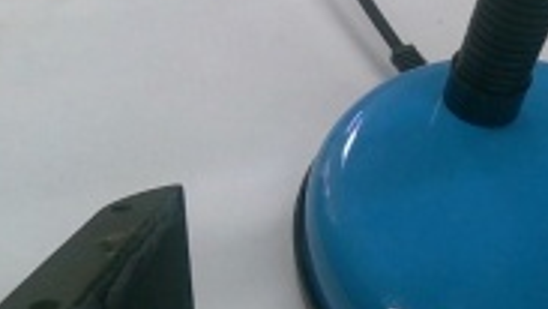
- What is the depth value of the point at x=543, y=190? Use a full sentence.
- The distance between the lens and the point at x=543, y=190 is 17.1 centimeters.
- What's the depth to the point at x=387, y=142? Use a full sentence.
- The range from the camera to the point at x=387, y=142 is 18.6 centimeters.
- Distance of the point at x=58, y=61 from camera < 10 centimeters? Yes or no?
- no
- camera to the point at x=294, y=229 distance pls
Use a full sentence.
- The z-distance from the camera to the point at x=294, y=229 is 19.2 centimeters.
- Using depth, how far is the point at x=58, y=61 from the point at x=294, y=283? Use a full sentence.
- The point at x=58, y=61 and the point at x=294, y=283 are 13.2 centimeters apart.
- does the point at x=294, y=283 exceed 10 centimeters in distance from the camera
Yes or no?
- yes
